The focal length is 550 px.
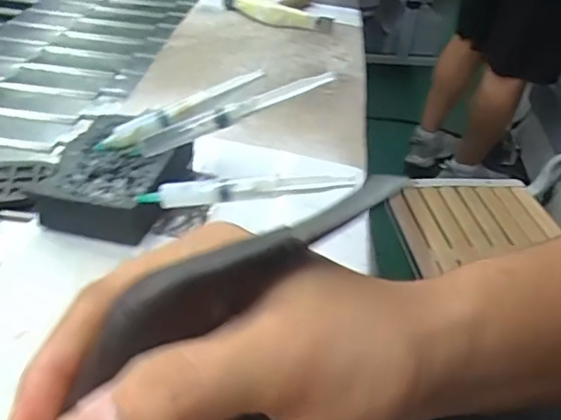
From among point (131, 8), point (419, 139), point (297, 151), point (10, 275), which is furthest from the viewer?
point (419, 139)

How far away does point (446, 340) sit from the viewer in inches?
7.24

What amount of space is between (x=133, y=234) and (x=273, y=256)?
24.9cm

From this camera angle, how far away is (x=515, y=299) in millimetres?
210

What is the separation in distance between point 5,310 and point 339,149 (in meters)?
0.33

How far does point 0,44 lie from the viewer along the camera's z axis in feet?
2.64

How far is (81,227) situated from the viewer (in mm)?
392

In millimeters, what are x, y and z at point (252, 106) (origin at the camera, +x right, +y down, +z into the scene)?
(-21, -79, 419)

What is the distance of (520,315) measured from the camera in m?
0.21

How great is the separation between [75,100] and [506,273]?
0.61 m

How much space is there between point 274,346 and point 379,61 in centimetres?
260.1

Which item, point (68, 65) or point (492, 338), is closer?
point (492, 338)

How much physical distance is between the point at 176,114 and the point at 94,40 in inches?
19.74

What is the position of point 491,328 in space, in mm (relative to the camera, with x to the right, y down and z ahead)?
(76, 43, 197)

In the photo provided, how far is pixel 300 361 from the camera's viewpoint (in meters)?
0.15

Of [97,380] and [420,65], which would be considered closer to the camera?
[97,380]

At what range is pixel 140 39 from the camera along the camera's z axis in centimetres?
86.7

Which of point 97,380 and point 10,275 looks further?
point 10,275

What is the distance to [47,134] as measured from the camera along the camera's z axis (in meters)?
0.61

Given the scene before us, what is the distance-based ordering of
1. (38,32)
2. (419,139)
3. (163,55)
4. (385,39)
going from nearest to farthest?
(163,55) → (38,32) → (419,139) → (385,39)

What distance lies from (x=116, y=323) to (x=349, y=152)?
1.362 feet

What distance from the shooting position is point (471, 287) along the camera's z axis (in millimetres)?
204

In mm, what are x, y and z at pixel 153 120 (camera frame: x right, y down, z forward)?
(-99, -69, 428)
